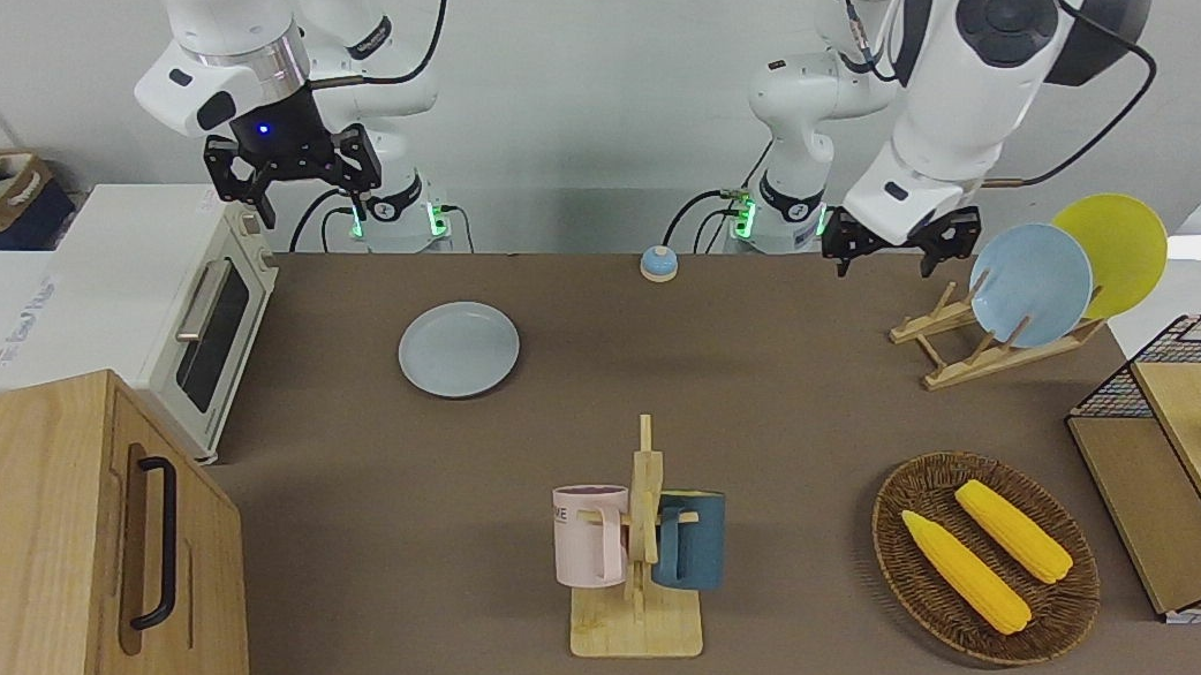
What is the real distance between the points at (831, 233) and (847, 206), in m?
0.115
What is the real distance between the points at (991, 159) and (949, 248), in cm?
17.8
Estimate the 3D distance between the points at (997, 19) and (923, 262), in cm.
33.7
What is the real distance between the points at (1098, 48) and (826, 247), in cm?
27.8
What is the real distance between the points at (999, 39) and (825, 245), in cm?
29.7
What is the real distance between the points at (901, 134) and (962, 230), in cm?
17.3
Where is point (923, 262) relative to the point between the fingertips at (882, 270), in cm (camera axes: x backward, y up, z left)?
1.5, 0.7, -4.1
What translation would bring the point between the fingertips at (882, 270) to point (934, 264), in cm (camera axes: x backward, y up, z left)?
3.8, 0.0, -4.1
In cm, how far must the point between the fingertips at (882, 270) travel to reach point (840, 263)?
5.8
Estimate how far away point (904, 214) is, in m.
0.609
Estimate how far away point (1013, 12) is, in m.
0.489
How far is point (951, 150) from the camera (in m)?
0.566
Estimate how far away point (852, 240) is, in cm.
77.0
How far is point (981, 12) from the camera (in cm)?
49.2
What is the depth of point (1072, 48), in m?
0.553
